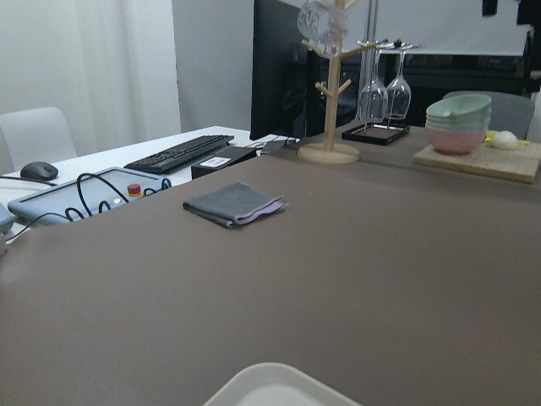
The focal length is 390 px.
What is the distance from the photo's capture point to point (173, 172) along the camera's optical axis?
1.125 m

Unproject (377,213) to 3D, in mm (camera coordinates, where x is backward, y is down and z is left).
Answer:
(-625, 13, -169)

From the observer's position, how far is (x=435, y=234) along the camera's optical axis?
0.556m

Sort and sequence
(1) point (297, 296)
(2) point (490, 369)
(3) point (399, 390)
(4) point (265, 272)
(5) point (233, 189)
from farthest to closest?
(5) point (233, 189)
(4) point (265, 272)
(1) point (297, 296)
(2) point (490, 369)
(3) point (399, 390)

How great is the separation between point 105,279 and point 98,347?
113mm

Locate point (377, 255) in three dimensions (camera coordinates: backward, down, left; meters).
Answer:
(-0.501, 0.063, -0.136)

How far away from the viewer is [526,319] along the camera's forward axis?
0.384 m

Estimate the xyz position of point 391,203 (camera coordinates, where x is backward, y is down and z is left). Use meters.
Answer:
(-0.664, -0.003, -0.204)

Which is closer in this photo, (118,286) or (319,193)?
(118,286)

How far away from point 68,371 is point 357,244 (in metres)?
0.362

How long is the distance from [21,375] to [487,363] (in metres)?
0.382

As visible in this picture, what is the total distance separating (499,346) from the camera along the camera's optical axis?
349 millimetres

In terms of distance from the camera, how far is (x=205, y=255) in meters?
0.494

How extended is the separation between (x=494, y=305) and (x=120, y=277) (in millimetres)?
406

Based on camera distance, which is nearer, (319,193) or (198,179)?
(319,193)

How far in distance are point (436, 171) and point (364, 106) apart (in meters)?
0.368

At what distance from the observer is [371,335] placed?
0.361m

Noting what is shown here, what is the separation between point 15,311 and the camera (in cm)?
38.6

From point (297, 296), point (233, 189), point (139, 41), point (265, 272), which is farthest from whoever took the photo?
point (139, 41)

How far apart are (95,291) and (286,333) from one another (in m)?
0.212

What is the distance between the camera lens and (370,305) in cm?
40.3

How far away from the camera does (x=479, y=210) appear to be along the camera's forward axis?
0.643 m

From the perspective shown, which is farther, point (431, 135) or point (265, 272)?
point (431, 135)
